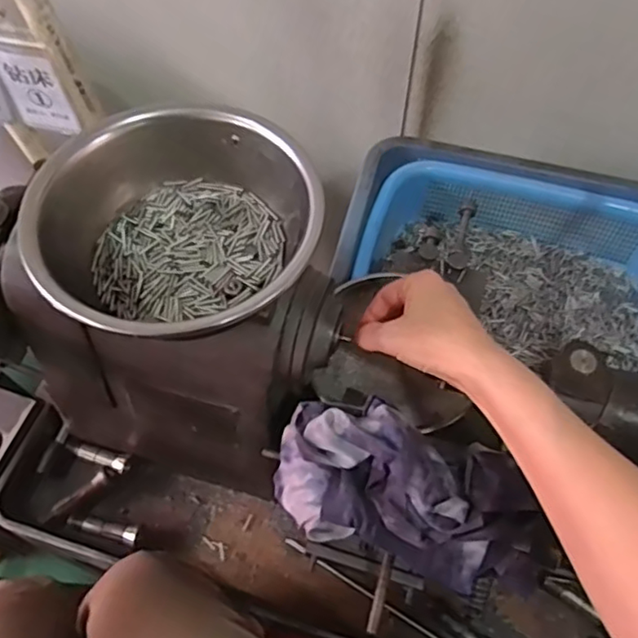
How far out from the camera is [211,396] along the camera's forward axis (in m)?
0.48

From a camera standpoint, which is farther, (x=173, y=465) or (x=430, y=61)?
(x=430, y=61)

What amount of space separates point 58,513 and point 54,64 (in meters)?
0.42

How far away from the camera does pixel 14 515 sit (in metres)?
0.61

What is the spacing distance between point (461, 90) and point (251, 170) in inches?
15.49

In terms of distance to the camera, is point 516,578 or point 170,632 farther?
point 170,632

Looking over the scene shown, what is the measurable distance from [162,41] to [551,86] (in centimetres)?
51.0

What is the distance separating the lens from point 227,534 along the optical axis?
60.8cm

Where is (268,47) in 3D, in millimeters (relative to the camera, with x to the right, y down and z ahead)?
(-65, -352, 792)

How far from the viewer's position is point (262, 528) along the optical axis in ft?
2.01

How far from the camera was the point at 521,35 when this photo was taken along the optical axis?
67.6 centimetres

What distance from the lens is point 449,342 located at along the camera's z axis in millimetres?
379

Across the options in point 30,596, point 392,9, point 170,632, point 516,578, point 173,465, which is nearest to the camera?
point 516,578

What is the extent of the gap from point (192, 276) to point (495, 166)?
40.8 centimetres

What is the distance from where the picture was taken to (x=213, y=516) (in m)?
0.62

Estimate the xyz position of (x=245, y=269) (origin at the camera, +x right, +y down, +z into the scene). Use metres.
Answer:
(-0.050, -0.034, 0.417)

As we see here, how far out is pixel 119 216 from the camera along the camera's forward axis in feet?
1.43

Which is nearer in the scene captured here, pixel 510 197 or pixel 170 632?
pixel 170 632

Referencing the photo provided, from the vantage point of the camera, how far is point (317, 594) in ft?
1.89

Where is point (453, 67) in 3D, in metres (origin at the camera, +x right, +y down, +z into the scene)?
(0.162, -0.305, 0.738)

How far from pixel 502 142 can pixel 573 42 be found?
5.92 inches

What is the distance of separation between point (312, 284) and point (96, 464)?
0.35m

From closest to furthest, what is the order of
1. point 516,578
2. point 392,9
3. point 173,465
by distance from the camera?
point 516,578 < point 173,465 < point 392,9
